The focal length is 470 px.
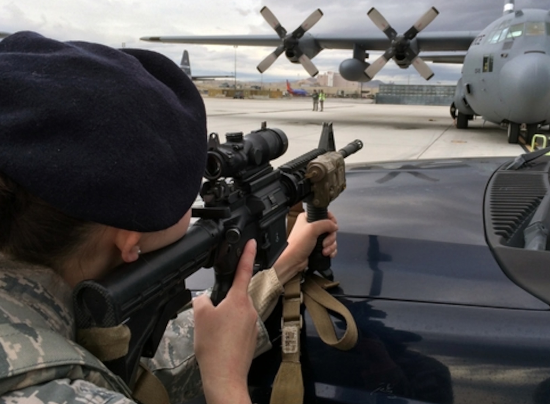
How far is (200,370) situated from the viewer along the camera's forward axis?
1.47 m

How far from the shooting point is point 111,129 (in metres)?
0.94

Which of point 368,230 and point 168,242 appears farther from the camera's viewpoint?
point 368,230

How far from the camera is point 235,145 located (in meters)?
1.52

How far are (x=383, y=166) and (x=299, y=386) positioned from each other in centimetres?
233

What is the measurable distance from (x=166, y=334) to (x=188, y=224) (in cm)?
62

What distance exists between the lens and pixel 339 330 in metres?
1.60

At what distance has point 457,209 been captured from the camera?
2218 mm

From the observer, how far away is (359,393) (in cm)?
155

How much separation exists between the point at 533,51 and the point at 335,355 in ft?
41.4

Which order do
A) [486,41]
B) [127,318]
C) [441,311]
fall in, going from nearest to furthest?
[127,318], [441,311], [486,41]

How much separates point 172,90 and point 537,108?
12691 millimetres

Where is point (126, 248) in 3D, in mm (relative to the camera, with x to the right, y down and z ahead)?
(-336, 105, 1083)

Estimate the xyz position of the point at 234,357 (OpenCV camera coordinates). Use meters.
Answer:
(-0.11, 0.43, 1.33)

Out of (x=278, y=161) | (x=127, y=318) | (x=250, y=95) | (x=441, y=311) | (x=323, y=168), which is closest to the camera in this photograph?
(x=127, y=318)

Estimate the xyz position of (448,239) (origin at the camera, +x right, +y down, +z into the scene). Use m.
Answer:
(0.69, 0.15, 1.85)

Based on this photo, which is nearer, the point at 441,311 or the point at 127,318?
the point at 127,318

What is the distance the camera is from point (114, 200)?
952 millimetres

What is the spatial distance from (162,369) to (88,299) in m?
0.67

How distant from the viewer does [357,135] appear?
15956mm

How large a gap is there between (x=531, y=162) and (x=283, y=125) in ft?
53.9

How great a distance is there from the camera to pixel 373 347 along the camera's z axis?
1.54m

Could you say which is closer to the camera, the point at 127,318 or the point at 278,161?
the point at 127,318
